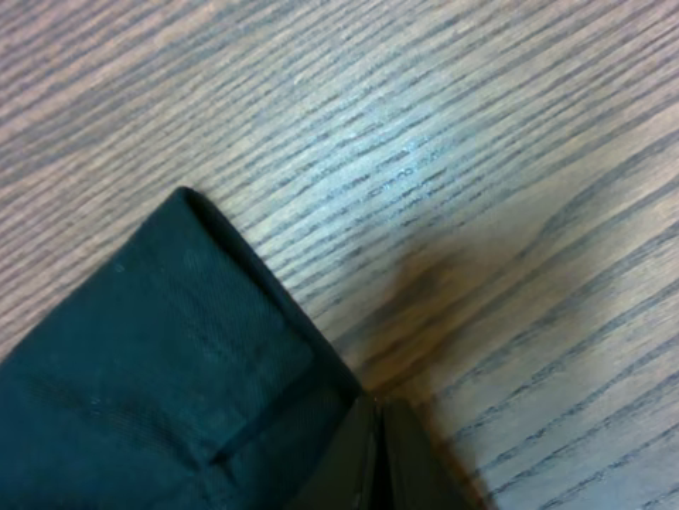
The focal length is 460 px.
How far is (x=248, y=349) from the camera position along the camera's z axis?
5.00 inches

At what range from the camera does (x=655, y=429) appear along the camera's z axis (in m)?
0.110

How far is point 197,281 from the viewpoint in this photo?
0.421 ft

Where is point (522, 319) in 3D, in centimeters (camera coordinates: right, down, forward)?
(4.8, 1.7, 11.6)

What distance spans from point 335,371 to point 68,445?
80 millimetres

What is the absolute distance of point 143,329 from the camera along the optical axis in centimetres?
13.2

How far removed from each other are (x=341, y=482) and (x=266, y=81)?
10.5cm

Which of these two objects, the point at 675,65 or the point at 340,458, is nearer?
the point at 340,458

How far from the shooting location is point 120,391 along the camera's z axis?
0.440 feet

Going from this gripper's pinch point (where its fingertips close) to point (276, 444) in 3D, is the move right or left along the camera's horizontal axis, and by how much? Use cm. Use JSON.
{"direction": "left", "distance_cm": 2.5}

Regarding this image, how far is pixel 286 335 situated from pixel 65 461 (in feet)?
0.244

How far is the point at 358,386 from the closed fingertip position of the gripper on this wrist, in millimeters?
30

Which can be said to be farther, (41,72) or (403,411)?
(41,72)

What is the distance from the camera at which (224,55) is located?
13.0cm

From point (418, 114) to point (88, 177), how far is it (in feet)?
0.316

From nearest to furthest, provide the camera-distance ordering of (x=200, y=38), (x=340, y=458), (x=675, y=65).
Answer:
1. (x=340, y=458)
2. (x=675, y=65)
3. (x=200, y=38)

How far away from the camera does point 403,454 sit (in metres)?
0.067

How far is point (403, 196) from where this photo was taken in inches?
4.77

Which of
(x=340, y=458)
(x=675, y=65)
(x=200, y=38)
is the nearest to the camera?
(x=340, y=458)

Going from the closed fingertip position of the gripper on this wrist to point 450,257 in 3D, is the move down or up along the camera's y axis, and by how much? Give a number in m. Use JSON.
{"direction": "up", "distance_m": 0.034}

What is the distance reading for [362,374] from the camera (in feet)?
0.407

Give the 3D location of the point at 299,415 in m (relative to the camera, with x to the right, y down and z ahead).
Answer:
(-0.011, 0.043, 0.126)

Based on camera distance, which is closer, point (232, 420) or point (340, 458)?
point (340, 458)

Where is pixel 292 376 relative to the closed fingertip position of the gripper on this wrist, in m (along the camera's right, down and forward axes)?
(-0.021, -0.002, 0.031)

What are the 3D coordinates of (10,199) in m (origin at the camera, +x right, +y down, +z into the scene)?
(-0.097, -0.017, 0.144)

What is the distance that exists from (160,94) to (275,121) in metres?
0.035
